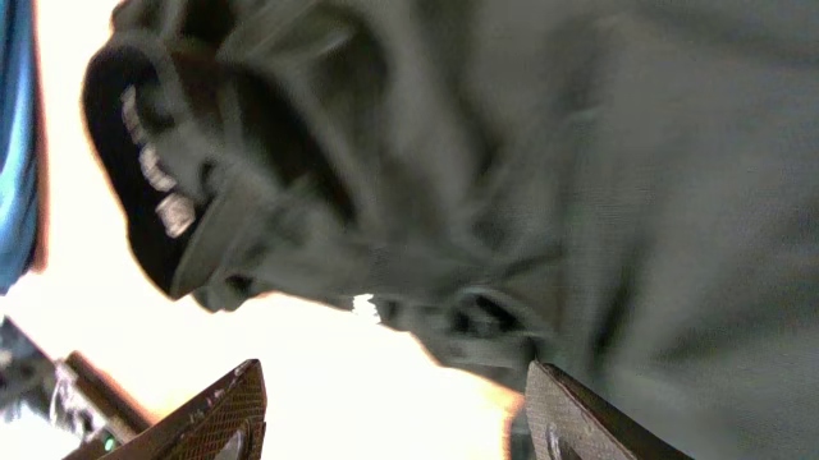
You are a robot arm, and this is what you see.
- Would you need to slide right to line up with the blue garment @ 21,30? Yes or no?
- no
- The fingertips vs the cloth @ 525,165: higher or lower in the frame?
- lower
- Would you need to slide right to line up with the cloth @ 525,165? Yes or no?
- yes
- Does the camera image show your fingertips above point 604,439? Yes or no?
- yes
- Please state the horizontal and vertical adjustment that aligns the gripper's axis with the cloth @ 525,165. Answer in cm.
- 4.2 cm right; 3.0 cm up
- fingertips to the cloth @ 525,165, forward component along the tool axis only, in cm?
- ~7.2 cm
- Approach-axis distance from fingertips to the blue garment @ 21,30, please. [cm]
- ~29.6 cm
